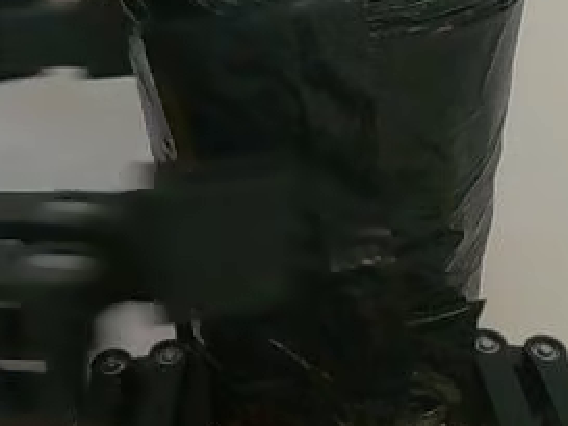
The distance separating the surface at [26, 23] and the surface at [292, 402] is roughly 7.8cm.
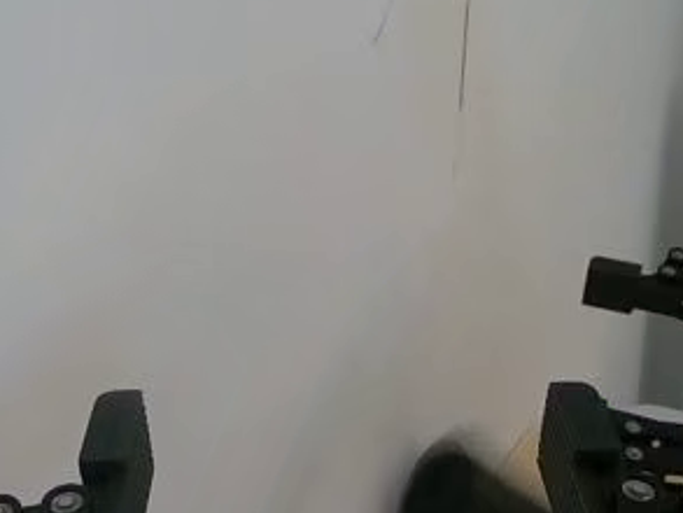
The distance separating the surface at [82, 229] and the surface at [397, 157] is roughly 16.9cm.
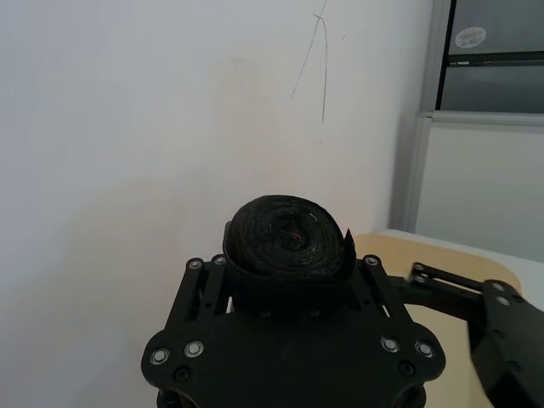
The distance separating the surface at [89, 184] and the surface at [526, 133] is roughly 92.4cm.
